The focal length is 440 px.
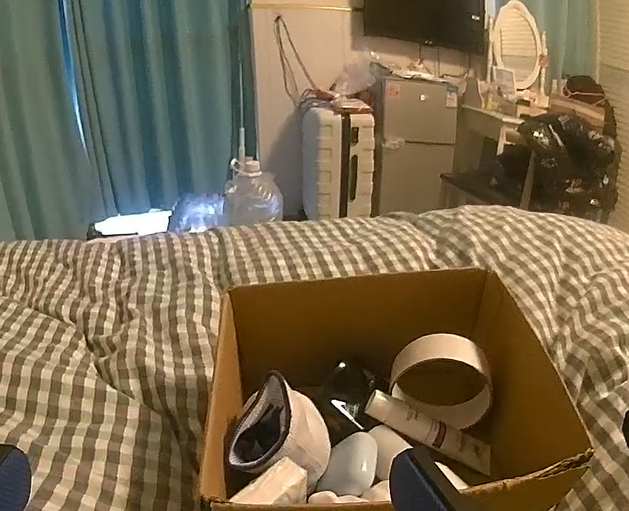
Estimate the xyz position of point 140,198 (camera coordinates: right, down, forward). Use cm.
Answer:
(-93.7, -33.2, 226.8)

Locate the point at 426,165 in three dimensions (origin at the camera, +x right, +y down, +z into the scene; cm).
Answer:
(55.4, -43.9, 206.0)

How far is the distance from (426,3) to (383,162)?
0.92m

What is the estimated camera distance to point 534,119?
141.2 centimetres

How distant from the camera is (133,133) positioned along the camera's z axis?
209.9cm

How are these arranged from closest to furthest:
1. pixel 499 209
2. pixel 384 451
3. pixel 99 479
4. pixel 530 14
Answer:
pixel 99 479, pixel 384 451, pixel 499 209, pixel 530 14

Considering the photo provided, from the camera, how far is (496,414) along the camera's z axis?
307 mm

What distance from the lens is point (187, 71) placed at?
2.02m

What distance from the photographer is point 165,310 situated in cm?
44.0

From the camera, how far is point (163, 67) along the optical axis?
202.1 centimetres

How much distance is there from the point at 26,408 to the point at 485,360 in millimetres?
366

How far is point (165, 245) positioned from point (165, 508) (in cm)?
39.6

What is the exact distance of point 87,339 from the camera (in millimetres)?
409

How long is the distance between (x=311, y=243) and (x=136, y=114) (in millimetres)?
1909

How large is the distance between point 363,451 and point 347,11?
221.1cm

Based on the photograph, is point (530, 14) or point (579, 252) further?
point (530, 14)

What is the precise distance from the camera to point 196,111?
83.31 inches

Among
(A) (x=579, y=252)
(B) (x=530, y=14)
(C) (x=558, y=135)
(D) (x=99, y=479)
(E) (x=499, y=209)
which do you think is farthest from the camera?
(B) (x=530, y=14)

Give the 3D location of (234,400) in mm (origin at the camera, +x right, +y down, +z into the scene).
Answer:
(-56, 104, 301)

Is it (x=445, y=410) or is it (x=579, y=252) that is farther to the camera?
(x=579, y=252)

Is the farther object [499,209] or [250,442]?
[499,209]

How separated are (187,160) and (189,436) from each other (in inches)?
82.35

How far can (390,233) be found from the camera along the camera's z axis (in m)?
0.59
